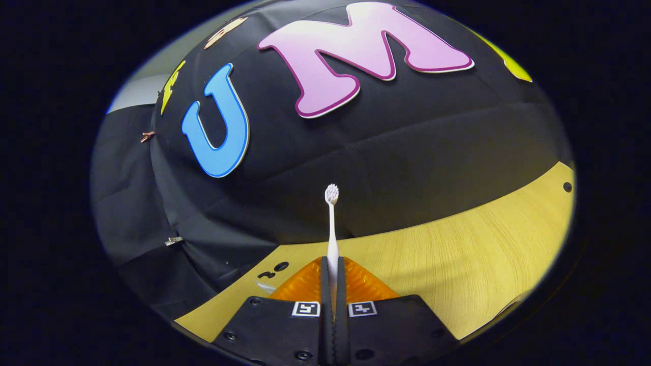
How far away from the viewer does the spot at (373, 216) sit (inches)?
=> Around 14.0 inches.
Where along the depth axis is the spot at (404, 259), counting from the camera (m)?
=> Around 0.248 metres.
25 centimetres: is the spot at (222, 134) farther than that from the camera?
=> Yes.
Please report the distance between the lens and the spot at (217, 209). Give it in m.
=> Around 0.505 metres.
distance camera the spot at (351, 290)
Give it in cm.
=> Around 8.4 centimetres.
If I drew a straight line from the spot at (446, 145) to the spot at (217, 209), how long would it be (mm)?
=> Around 696 millimetres.
